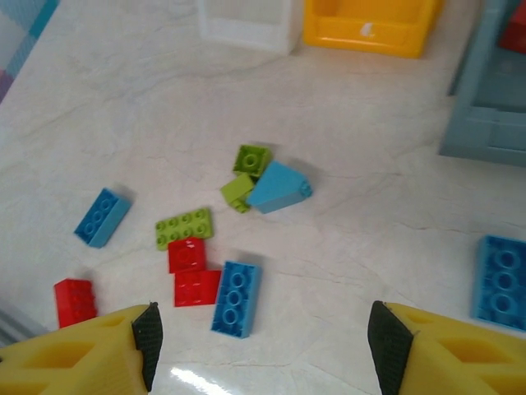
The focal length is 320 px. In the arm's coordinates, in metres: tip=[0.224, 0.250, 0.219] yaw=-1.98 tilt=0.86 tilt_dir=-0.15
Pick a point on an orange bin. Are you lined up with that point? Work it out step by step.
Orange bin: pixel (382, 26)
Spot straight below the gripper: (333, 320)
Offset right in the picture ≈ 0.075 m
Offset up in the picture ≈ 0.258 m
Picture right, in the arm's axes = (cos(yaw), sin(yaw)) = (cos(-1.98), sin(-1.98)) = (-0.398, -0.917)
Picture up, in the arm's axes = (-sin(yaw), cos(yaw)) = (0.917, -0.398)
Move = offset right × picture right + offset up × picture up = 0.075 × (-0.398, -0.917) + 0.258 × (0.917, -0.398) = (0.207, -0.171) m
New position = tip + move = (0.224, 0.250) + (0.207, -0.171) = (0.431, 0.079) m
Distance to move = √(0.207² + (-0.171)²) = 0.268 m
Lined up (within 0.02 m)? 0.268 ≥ 0.02, so no
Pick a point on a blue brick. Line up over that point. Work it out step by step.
Blue brick: pixel (238, 290)
Spot straight below the gripper: (333, 320)
Offset right in the picture ≈ -0.082 m
Offset up in the picture ≈ 0.028 m
Picture right, in the arm's axes = (cos(yaw), sin(yaw)) = (cos(-1.98), sin(-1.98)) = (-0.398, -0.917)
Picture up, in the arm's axes = (-sin(yaw), cos(yaw)) = (0.917, -0.398)
Move = offset right × picture right + offset up × picture up = -0.082 × (-0.398, -0.917) + 0.028 × (0.917, -0.398) = (0.058, 0.064) m
New position = tip + move = (0.224, 0.250) + (0.058, 0.064) = (0.282, 0.314) m
Distance to move = √(0.058² + 0.064²) = 0.086 m
Lined up already (within 0.02 m)? 0.086 ≥ 0.02, so no
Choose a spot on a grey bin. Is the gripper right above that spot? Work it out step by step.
Grey bin: pixel (486, 127)
Spot straight below the gripper: (333, 320)
Offset right in the picture ≈ 0.128 m
Offset up in the picture ≈ 0.130 m
Picture right, in the arm's axes = (cos(yaw), sin(yaw)) = (cos(-1.98), sin(-1.98)) = (-0.398, -0.917)
Picture up, in the arm's axes = (-sin(yaw), cos(yaw)) = (0.917, -0.398)
Move = offset right × picture right + offset up × picture up = 0.128 × (-0.398, -0.917) + 0.130 × (0.917, -0.398) = (0.068, -0.169) m
New position = tip + move = (0.224, 0.250) + (0.068, -0.169) = (0.292, 0.081) m
Distance to move = √(0.068² + (-0.169)²) = 0.182 m
Lined up (within 0.02 m)? 0.182 ≥ 0.02, so no
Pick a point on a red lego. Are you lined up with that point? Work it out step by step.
Red lego: pixel (74, 294)
Spot straight below the gripper: (333, 320)
Offset right in the picture ≈ -0.265 m
Offset up in the picture ≈ 0.029 m
Picture right, in the arm's axes = (cos(yaw), sin(yaw)) = (cos(-1.98), sin(-1.98)) = (-0.398, -0.917)
Picture up, in the arm's axes = (-sin(yaw), cos(yaw)) = (0.917, -0.398)
Move = offset right × picture right + offset up × picture up = -0.265 × (-0.398, -0.917) + 0.029 × (0.917, -0.398) = (0.132, 0.231) m
New position = tip + move = (0.224, 0.250) + (0.132, 0.231) = (0.356, 0.481) m
Distance to move = √(0.132² + 0.231²) = 0.266 m
Lined up (within 0.02 m)? 0.266 ≥ 0.02, so no
